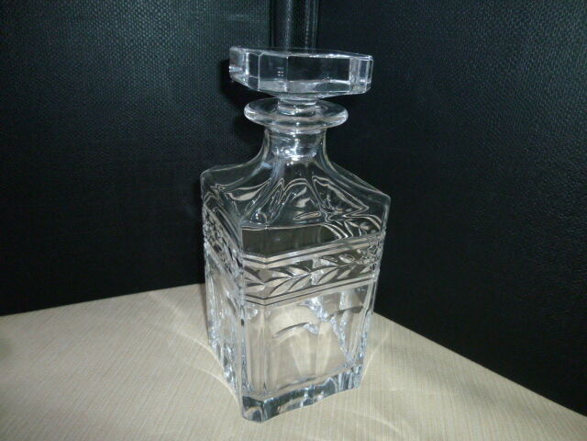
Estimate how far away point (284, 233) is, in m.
0.241
